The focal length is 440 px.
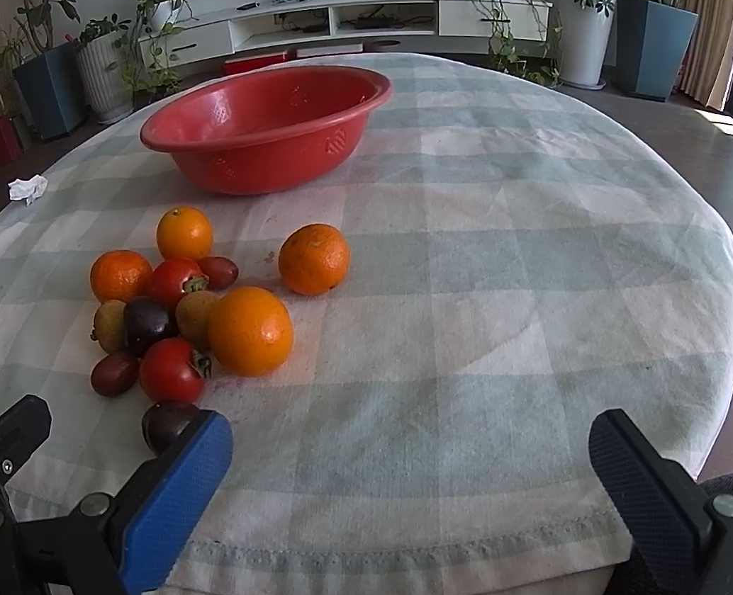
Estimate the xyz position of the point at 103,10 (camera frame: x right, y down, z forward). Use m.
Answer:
(-1.577, -1.618, 1.756)

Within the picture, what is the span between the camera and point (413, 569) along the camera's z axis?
0.404ft

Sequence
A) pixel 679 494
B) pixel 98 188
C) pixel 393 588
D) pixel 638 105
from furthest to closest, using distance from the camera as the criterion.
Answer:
1. pixel 638 105
2. pixel 98 188
3. pixel 393 588
4. pixel 679 494

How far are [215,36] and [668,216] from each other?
215.5cm

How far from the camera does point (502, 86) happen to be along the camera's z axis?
0.463 m

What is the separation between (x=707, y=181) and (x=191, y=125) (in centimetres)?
164.7

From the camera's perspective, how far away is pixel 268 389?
18.9 cm

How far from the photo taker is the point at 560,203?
27.1 centimetres

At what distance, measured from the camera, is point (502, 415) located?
6.56 inches

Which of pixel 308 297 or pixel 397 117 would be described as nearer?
pixel 308 297

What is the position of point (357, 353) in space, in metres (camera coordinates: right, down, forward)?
(-0.004, 0.026, 0.199)

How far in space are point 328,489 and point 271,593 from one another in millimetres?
46

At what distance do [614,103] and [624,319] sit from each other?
2031 millimetres

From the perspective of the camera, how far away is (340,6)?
5.633ft

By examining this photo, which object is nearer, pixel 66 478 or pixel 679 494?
pixel 679 494

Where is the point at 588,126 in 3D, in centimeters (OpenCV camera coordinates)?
(22.2, -17.5, 37.5)

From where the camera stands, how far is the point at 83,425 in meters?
0.176

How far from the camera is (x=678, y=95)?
72.76 inches

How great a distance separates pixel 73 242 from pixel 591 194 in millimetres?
401

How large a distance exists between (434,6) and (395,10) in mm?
202

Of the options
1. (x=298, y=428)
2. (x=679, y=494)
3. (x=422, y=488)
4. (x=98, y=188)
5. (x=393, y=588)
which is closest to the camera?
(x=679, y=494)

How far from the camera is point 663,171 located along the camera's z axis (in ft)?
0.991

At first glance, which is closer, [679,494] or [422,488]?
[679,494]
